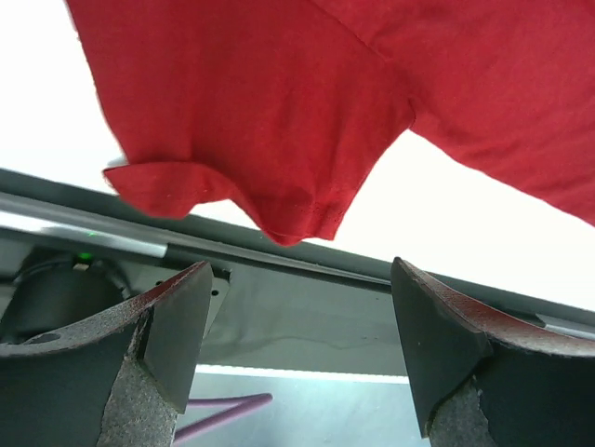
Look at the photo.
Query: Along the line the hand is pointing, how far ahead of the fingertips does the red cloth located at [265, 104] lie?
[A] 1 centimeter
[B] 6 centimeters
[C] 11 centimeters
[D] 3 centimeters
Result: [C] 11 centimeters
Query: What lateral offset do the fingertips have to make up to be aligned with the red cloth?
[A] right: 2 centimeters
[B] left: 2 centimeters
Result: [B] left: 2 centimeters
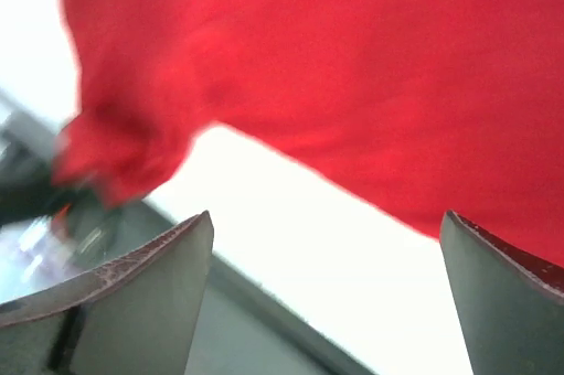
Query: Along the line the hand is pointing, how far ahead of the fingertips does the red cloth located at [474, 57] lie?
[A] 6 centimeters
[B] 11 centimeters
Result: [B] 11 centimeters
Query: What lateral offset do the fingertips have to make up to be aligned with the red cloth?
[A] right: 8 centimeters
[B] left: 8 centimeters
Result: [A] right: 8 centimeters
